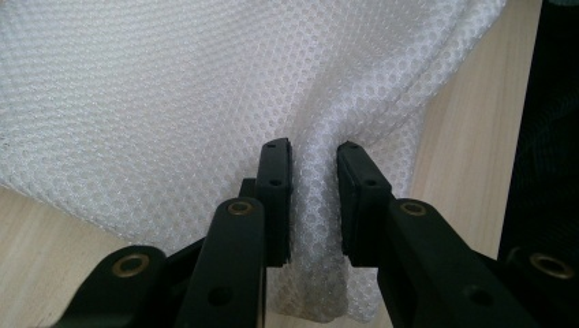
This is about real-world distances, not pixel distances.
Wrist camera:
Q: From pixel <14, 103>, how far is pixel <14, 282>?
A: 7.2 centimetres.
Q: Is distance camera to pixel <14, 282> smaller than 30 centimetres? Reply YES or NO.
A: YES.
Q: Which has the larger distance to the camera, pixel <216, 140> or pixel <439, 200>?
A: Pixel <439, 200>.
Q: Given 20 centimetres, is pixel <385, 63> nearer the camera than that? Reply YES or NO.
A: YES.
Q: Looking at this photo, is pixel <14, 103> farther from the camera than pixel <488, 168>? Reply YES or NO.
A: NO.
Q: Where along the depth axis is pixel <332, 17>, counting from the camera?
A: 14.1 centimetres.
